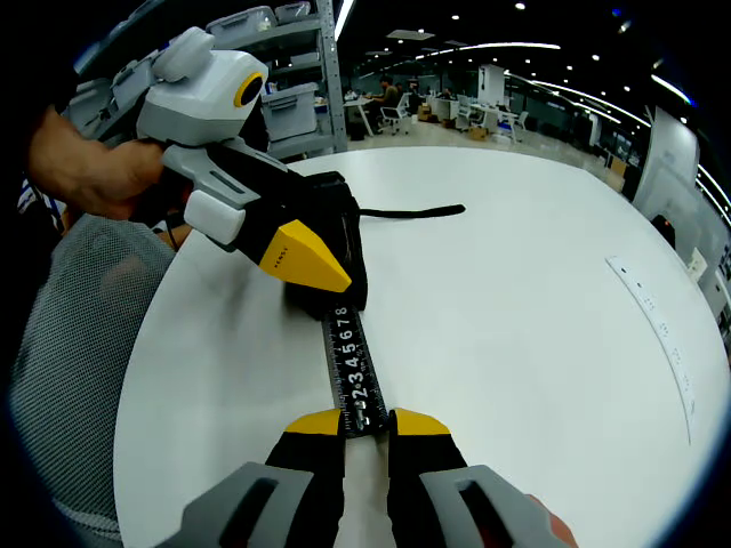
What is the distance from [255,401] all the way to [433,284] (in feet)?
0.526

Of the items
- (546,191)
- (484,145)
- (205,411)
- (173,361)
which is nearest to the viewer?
(205,411)

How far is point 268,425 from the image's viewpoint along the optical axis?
0.123m

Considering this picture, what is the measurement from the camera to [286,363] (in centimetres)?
15.3

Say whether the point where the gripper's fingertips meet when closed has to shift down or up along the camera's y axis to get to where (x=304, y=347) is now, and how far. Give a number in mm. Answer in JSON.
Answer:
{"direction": "up", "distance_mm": 22}

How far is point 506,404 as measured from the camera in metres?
0.123

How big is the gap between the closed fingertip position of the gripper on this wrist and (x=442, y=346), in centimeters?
6.0

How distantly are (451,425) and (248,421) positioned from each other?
0.125 m

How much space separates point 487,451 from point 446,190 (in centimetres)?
32.3

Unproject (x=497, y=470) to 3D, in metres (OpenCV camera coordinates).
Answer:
(0.074, 0.103, 0.095)

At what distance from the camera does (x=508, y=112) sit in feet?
10.496

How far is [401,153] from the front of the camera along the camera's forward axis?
457 mm

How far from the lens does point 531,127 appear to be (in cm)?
352.6

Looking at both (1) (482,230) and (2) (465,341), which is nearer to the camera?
(2) (465,341)

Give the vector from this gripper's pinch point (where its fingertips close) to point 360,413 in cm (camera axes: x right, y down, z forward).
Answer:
(-0.8, -0.1, -1.6)

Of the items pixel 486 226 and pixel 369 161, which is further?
pixel 369 161

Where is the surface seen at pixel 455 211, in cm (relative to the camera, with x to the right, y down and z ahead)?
(10.4, -9.6, 26.9)

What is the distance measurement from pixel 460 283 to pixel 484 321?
4.1 cm

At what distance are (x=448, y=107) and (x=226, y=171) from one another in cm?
523.5

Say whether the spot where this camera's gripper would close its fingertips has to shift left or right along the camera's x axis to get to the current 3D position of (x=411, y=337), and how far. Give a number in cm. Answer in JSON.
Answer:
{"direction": "right", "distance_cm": 2.5}

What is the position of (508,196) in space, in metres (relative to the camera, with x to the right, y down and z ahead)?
(0.217, -0.146, 0.309)

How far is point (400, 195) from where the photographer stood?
306 millimetres

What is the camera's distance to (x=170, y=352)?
6.20 inches

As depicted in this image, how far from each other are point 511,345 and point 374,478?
0.418 feet

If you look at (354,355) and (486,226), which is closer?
(354,355)

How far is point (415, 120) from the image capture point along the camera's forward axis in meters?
4.072

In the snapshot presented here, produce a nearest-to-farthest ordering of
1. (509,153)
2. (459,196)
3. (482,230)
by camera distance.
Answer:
1. (482,230)
2. (459,196)
3. (509,153)
